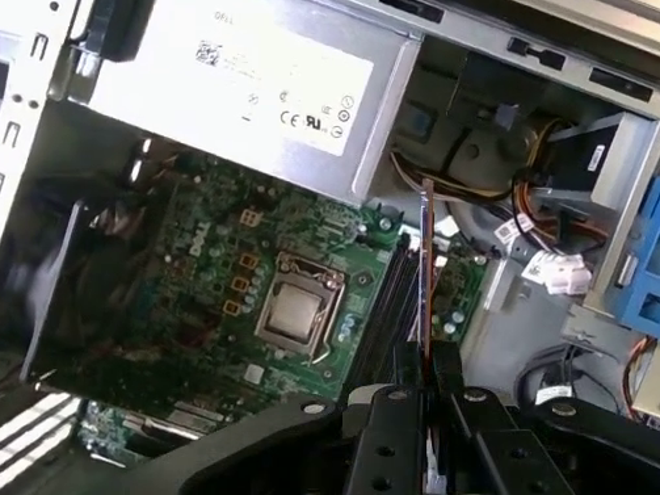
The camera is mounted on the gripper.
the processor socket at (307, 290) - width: 4.9 cm.
